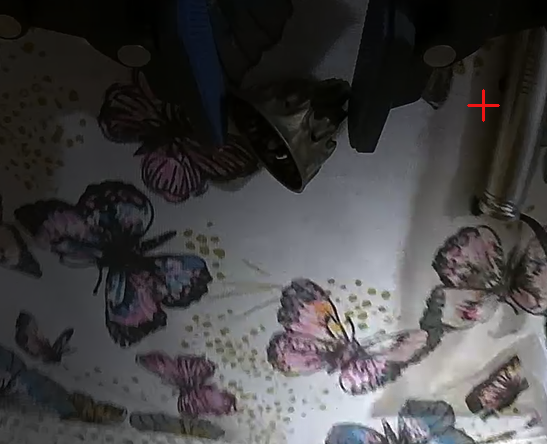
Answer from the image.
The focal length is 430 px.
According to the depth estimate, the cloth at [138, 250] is 6.3 inches from the camera.
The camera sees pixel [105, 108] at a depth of 5.1 inches.
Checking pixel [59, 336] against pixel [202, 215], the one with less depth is pixel [202, 215].
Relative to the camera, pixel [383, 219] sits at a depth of 5.9 inches.
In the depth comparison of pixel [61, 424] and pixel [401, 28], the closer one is pixel [401, 28].
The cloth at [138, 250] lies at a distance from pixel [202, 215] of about 1.2 inches.
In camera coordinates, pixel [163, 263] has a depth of 6.4 inches.
